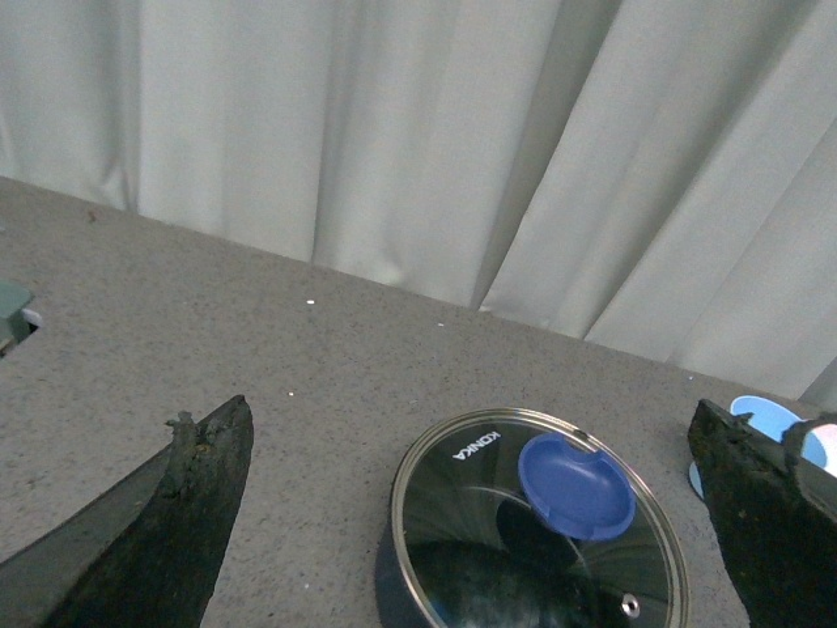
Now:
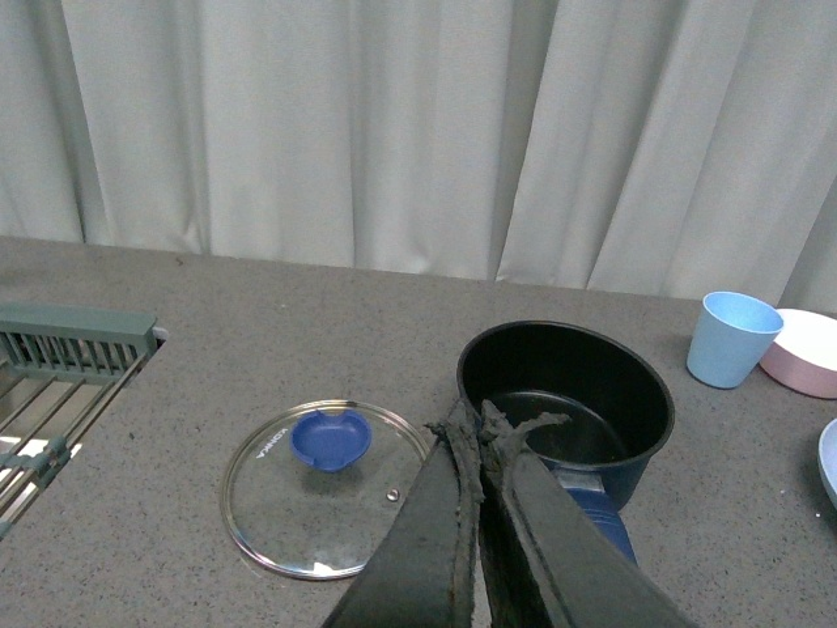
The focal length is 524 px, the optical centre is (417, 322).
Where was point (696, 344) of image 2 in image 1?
hidden
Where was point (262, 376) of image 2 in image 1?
[148, 408]
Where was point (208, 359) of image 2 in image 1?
[83, 369]
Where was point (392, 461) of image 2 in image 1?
[288, 579]
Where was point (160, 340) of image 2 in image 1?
[33, 327]
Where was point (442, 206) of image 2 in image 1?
[430, 212]
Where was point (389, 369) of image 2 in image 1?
[318, 423]
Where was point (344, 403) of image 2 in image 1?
hidden
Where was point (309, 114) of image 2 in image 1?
[275, 62]
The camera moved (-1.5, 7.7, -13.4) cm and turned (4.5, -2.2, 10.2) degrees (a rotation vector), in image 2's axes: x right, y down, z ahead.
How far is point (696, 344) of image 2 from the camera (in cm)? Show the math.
Match in image 1: hidden, so can't triangulate
Estimated depth ≈ 55.9 cm
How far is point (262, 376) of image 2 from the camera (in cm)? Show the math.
Match in image 1: (148, 408)
Lens distortion: small
Without the rotation = (148, 408) rotated by (-4.5, 2.2, -10.2) degrees = (191, 494)
Disparity in y = 494 - 376 = 118 px
Pixels from centre = 494 - 322 = 172 px
Depth = (focal length * move down - pixels from centre * move ahead) / disparity = (524 * 7.7 - 172 * (-13.4)) / 118 = (4034.8 - (-2304.8)) / 118 = 6339.6 / 118 = 53.7 cm
